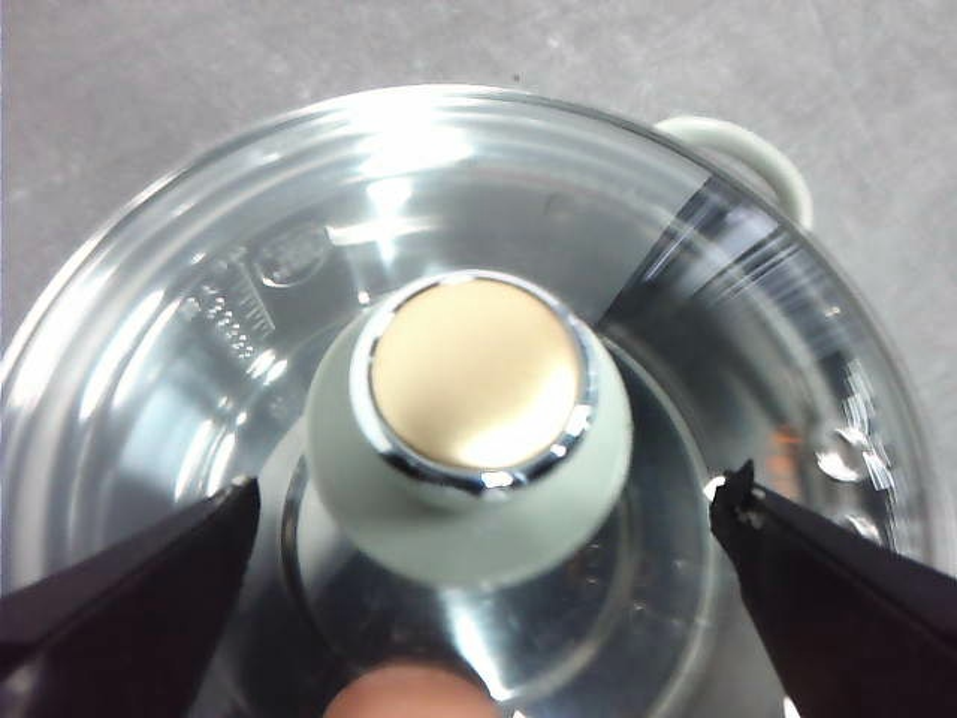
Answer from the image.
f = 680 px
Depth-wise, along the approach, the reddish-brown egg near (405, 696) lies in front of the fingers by 3.9 centimetres.
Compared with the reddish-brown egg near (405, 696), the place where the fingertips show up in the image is higher.
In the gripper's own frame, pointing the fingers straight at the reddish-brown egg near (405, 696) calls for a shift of 2.5 centimetres left and 9.2 centimetres down.
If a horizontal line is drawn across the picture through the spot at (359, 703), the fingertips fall above it.
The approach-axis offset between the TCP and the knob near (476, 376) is 0.8 centimetres.
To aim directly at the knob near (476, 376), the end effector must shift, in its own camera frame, up.
